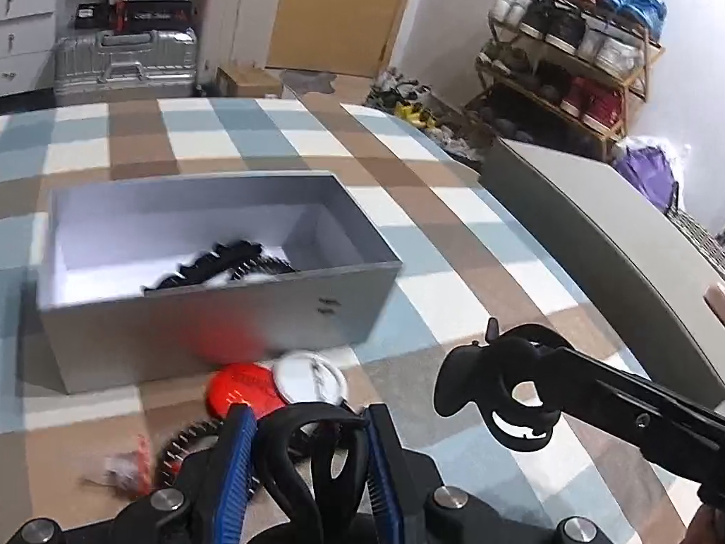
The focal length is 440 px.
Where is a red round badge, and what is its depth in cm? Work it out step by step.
Location: (246, 384)
Edge pixels: (207, 391), (277, 391)
Size in pixels = 277 - 207 = 70 px
Real size: about 3.6 cm
Depth = focal length * real size / size in pixels = 440 * 3.6 / 70 = 22.6 cm
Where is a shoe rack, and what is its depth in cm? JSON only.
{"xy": [638, 85], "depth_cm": 98.0}
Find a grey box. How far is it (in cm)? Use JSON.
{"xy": [117, 238], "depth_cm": 24.9}
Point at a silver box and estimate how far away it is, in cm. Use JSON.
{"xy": [97, 65], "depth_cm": 108.1}
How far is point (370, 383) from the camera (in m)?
0.248
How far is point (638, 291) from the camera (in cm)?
34.7
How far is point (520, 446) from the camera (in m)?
0.140
